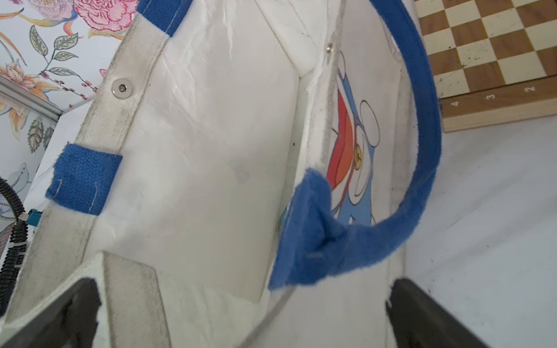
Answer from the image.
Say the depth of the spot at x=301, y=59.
That's 34.7 cm.
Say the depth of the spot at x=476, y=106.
That's 28.3 cm.
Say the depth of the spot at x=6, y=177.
That's 71.1 cm.
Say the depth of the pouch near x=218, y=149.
That's 27.0 cm.
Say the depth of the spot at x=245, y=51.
That's 28.8 cm.
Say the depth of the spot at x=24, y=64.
That's 66.2 cm.
